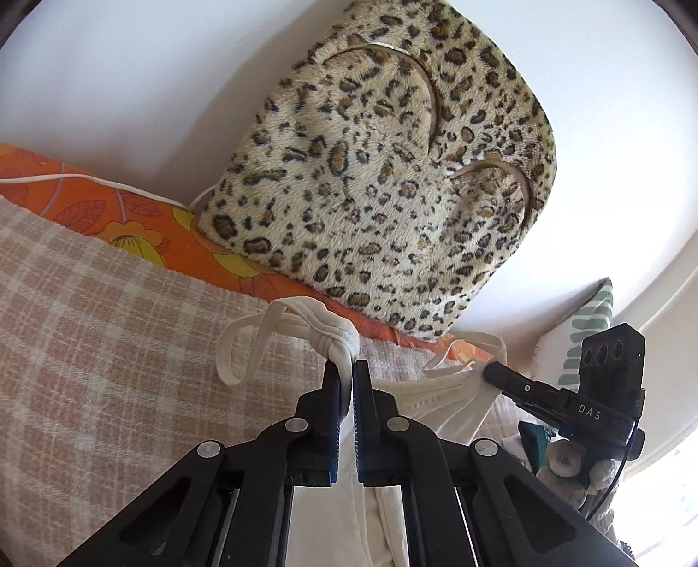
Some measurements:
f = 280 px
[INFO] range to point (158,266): 0.190 m
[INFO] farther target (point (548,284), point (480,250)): Point (548,284)
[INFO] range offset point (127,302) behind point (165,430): 0.031 m
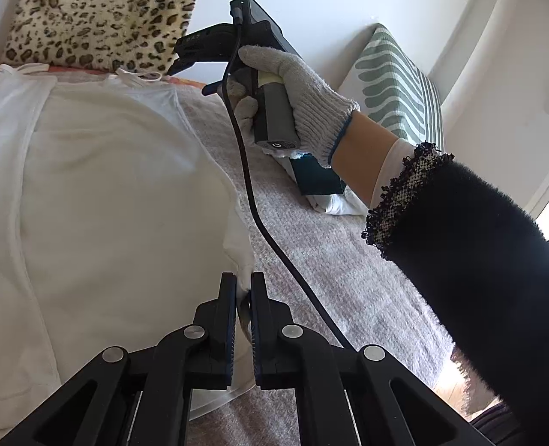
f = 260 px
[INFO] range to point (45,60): 0.252 m
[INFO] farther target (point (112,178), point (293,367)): Point (112,178)
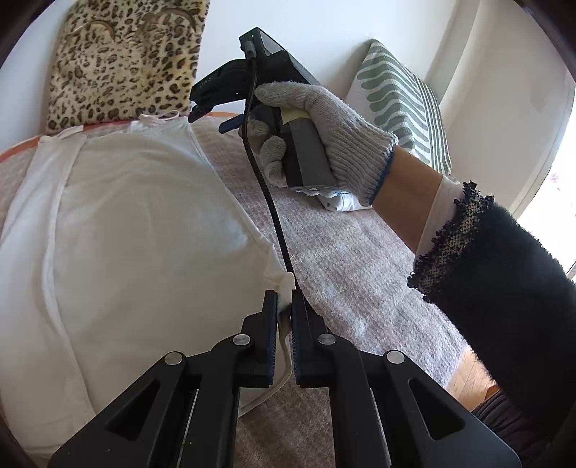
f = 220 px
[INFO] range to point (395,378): 0.053 m
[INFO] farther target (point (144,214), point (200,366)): Point (144,214)
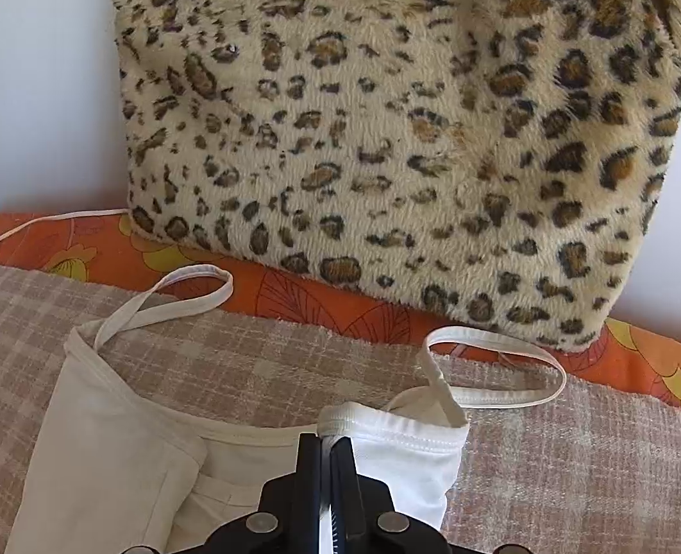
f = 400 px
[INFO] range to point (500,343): 0.222 m
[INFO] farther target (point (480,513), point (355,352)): Point (355,352)
